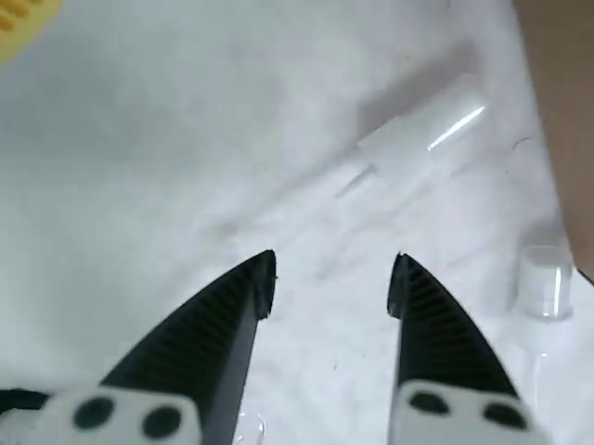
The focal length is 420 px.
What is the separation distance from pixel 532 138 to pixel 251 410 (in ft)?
0.561

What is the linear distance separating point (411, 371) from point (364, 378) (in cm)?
12.0

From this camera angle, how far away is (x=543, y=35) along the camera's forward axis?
0.128 metres

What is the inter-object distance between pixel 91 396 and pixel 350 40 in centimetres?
12.6

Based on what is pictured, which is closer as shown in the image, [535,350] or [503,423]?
[503,423]

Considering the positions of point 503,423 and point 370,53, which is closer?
point 503,423

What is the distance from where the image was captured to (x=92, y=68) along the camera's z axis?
145mm

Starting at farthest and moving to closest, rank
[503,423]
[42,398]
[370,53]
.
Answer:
[42,398]
[370,53]
[503,423]

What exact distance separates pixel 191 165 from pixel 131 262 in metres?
0.051

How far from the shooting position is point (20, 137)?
154 mm

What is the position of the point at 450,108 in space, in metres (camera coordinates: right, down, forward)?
(0.052, -0.041, 0.150)

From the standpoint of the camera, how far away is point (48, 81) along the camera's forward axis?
0.481ft

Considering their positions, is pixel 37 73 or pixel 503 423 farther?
pixel 37 73

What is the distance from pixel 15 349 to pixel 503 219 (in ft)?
0.718

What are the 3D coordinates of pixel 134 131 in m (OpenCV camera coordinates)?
(-0.063, -0.033, 0.153)

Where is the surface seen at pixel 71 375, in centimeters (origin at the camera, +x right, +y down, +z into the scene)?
(-10.9, 7.1, 19.5)

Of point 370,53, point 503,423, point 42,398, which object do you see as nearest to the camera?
point 503,423

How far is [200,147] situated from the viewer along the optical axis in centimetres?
15.5

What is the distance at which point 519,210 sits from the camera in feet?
0.541

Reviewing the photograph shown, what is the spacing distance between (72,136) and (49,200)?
0.094 feet

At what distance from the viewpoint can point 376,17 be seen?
0.139 metres

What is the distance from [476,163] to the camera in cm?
15.8

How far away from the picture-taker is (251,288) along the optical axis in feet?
0.391
